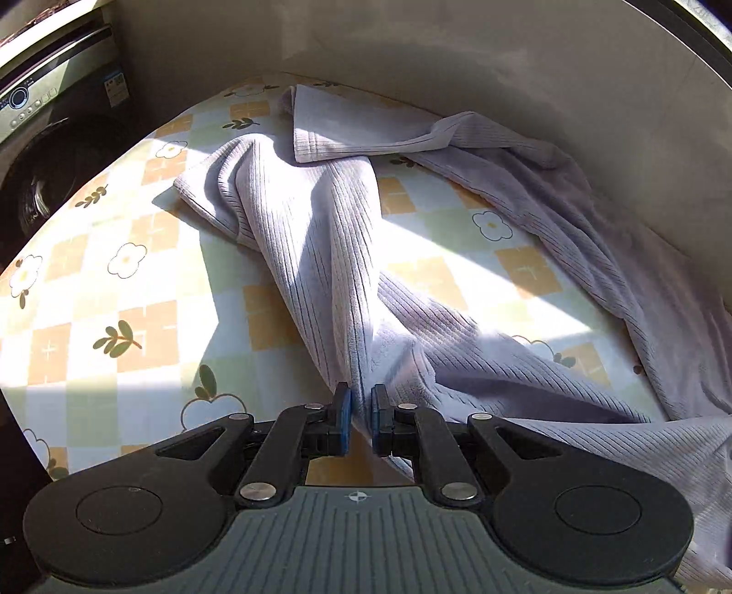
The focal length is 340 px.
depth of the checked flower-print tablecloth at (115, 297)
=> 10in
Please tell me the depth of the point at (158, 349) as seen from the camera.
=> 9in
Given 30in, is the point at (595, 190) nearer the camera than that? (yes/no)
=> yes
